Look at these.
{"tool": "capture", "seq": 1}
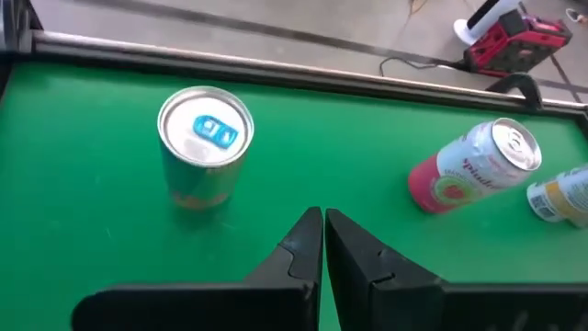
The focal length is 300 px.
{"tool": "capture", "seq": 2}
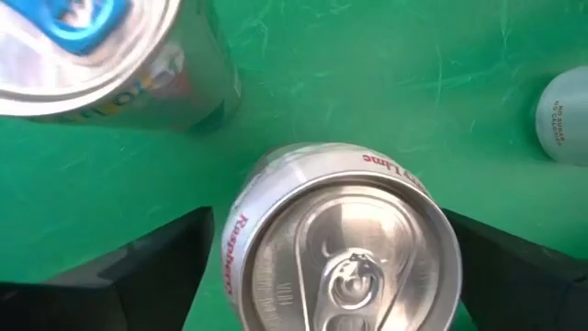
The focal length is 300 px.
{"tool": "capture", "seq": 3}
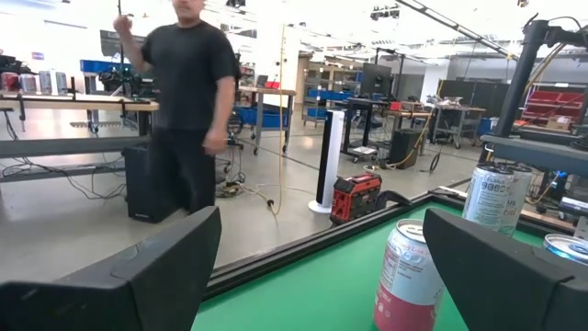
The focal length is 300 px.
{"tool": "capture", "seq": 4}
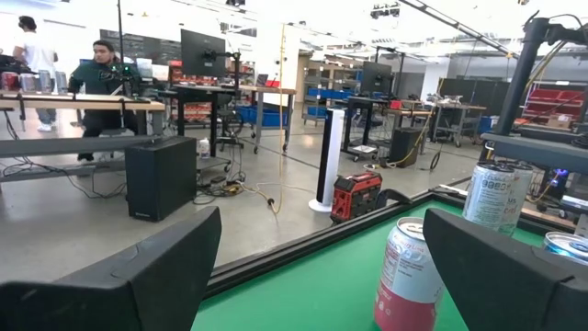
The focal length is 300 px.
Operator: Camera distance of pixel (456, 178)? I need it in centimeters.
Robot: 356.2
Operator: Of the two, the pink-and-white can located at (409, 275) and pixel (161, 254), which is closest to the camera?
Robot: pixel (161, 254)
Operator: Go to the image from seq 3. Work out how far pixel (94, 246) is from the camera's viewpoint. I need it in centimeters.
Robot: 172.7
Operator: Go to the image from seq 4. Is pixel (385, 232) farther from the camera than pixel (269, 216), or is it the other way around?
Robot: pixel (269, 216)
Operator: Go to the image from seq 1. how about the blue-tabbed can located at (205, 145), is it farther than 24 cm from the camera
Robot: No
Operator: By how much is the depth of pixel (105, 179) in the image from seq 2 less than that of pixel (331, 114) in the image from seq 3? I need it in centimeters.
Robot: 219.9
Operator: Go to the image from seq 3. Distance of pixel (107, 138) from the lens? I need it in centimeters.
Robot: 214.8
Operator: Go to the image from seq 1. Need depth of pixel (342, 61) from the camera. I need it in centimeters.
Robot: 158.4
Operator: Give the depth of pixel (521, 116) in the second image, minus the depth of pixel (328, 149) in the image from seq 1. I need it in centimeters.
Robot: -15.0
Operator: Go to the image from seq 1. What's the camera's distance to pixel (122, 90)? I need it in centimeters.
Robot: 29.7
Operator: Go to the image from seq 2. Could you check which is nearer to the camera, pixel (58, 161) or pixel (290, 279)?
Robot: pixel (290, 279)
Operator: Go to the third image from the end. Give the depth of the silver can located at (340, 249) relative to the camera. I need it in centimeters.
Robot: 7.8
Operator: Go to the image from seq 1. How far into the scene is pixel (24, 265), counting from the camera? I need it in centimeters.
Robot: 21.9
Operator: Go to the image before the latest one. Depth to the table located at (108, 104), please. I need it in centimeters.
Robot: 204.5
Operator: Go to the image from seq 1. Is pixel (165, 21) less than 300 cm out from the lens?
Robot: Yes
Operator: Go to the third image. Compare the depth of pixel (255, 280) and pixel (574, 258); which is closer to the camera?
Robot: pixel (574, 258)
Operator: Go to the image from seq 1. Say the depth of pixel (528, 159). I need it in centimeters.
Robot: 26.3
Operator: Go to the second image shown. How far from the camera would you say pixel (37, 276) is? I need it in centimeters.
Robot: 17.4
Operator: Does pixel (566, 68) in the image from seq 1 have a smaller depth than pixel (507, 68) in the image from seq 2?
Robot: No
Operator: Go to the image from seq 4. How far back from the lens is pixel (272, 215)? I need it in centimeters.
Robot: 233.7
